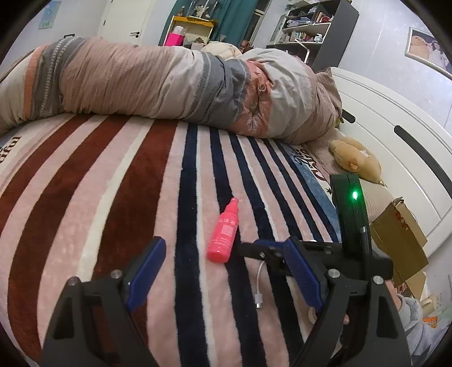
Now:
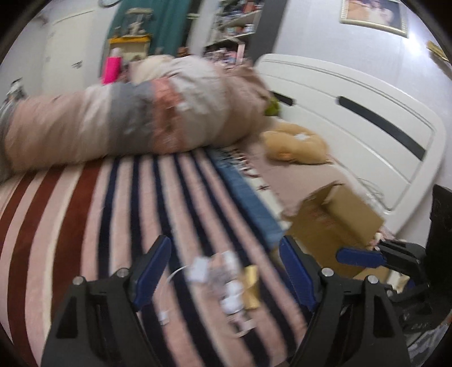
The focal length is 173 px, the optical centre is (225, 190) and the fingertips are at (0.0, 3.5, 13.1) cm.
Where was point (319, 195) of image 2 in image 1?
[389, 207]
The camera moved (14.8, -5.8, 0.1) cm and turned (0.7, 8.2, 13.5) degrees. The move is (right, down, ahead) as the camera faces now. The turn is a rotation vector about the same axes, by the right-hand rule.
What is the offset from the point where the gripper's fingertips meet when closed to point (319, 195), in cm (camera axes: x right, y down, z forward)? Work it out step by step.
Same point in image 1: (389, 207)
Lens distortion: too large to triangulate
Depth ≈ 28.0 cm
Right of the camera ≈ 16.9 cm
Down from the camera ≈ 0.8 cm
From the fingertips = (right, down, depth) - fingertips = (16.9, 0.8, 28.0) - (0.0, 3.5, 13.1) = (16.9, -2.7, 14.9) cm
Between the fingers? no
